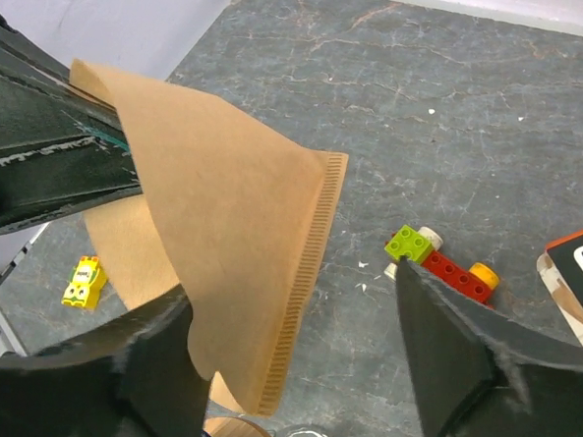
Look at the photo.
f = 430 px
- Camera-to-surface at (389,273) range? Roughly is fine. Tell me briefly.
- Depth: 41 cm.
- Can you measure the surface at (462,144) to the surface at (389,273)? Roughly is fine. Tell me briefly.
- 17 cm or so.
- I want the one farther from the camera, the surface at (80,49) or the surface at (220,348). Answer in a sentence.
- I think the surface at (80,49).
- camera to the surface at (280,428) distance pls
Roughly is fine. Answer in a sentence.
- It's roughly 42 cm from the lens.
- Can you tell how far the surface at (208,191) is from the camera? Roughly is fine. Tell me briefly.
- 13 cm, roughly.
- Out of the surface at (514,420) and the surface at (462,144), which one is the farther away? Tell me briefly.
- Looks like the surface at (462,144).
